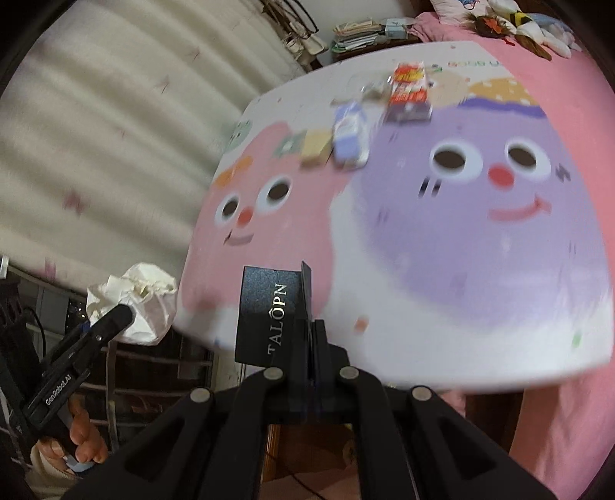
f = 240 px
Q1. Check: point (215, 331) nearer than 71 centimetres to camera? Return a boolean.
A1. True

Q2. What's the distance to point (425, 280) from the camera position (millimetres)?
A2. 199 millimetres

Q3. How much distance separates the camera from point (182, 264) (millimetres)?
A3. 479 millimetres

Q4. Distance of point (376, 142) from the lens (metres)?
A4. 0.281 metres

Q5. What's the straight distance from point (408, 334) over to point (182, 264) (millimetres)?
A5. 476 millimetres

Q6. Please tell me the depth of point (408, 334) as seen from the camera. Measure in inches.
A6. 7.6 inches

